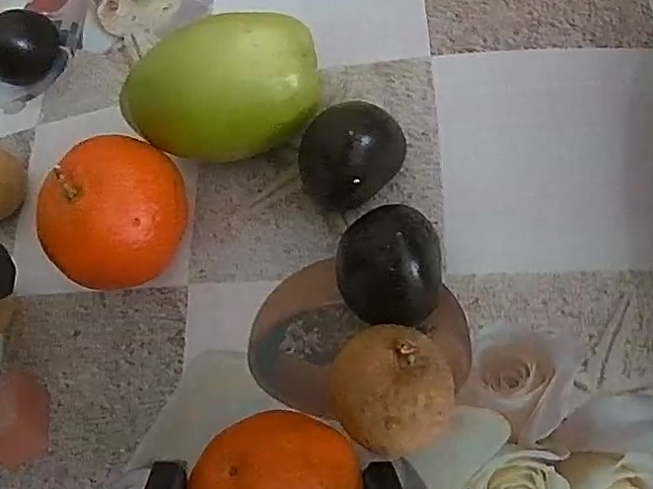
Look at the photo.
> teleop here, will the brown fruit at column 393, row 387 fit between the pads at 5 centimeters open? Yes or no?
Yes
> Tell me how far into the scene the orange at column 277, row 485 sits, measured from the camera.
10.7 centimeters
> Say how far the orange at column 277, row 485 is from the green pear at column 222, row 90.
8.6 centimeters
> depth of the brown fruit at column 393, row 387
11.4 centimeters
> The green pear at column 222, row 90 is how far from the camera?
13.0 centimeters
